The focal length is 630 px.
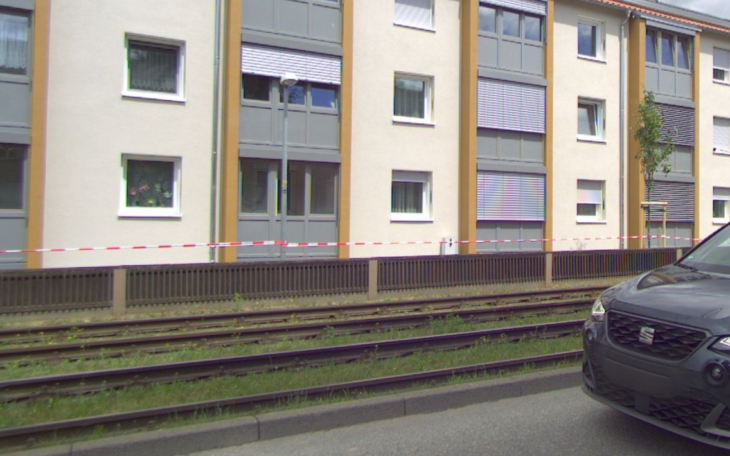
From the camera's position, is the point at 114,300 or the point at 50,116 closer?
the point at 114,300

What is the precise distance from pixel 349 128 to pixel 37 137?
701 centimetres

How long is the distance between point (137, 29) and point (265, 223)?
202 inches

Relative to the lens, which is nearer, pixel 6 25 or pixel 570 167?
pixel 6 25

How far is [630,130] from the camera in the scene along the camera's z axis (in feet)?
68.4

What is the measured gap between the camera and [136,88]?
50.7 ft

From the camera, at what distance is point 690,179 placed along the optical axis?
2159cm

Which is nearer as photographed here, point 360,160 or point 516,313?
point 516,313

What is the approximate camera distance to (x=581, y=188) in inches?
809

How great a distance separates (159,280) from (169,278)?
0.14m

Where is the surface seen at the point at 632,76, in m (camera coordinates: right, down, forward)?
(9.20, -5.02, 20.64)

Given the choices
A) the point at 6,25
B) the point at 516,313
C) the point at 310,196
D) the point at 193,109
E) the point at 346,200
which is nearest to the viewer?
the point at 516,313

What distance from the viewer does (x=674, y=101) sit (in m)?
21.4

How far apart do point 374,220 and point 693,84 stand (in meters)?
13.3

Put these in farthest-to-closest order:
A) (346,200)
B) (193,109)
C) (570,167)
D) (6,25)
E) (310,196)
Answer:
1. (570,167)
2. (310,196)
3. (346,200)
4. (193,109)
5. (6,25)

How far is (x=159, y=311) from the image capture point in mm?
9899

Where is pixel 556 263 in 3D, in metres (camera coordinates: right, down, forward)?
(4.08, 0.74, 13.08)

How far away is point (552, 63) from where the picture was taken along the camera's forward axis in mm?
19762

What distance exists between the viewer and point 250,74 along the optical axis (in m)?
17.2

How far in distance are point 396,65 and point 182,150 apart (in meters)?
6.10

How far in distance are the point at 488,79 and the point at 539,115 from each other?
212 cm

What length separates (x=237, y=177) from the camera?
15.8 meters

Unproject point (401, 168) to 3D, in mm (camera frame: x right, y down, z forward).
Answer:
(1067, -1629, 17960)
